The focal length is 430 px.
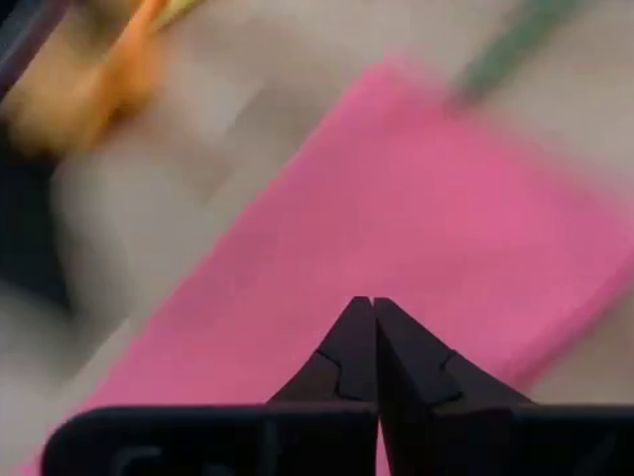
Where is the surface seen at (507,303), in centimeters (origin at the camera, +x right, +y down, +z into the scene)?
(7.1, 2.4, 15.5)

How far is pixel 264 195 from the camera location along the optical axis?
22.7 centimetres

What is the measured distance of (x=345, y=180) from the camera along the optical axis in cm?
20.7

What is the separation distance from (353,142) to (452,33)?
0.235 feet

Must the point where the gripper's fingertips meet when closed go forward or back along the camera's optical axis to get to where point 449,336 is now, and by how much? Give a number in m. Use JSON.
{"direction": "forward", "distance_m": 0.053}

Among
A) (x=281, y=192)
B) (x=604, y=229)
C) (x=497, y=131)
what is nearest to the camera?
(x=604, y=229)

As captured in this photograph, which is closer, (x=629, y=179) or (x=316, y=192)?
(x=629, y=179)

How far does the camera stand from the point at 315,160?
0.719 feet

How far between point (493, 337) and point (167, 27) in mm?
312

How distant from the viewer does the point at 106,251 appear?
0.271 meters

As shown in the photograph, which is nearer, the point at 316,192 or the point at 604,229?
the point at 604,229

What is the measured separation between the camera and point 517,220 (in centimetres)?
16.3

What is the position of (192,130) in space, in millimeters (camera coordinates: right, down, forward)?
(-77, -67, 272)

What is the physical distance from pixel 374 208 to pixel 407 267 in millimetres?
33

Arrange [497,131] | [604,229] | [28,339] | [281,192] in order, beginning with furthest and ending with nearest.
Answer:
1. [28,339]
2. [281,192]
3. [497,131]
4. [604,229]

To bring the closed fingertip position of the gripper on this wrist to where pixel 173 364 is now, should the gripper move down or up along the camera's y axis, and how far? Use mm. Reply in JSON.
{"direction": "down", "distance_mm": 44}

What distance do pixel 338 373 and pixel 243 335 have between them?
14.5 cm

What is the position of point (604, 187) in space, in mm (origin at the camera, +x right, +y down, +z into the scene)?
(106, -19, 153)

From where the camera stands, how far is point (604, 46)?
170mm

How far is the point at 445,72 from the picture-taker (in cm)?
20.1

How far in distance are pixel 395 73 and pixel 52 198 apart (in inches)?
6.34

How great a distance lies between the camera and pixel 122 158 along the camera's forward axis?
0.296m

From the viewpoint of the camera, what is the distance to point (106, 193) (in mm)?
291

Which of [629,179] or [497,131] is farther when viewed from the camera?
[497,131]

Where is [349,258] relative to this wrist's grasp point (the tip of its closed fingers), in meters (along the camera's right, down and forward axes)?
(-0.002, -0.010, 0.083)

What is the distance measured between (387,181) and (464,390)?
14.3 cm

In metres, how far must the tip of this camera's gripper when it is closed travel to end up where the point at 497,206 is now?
0.088
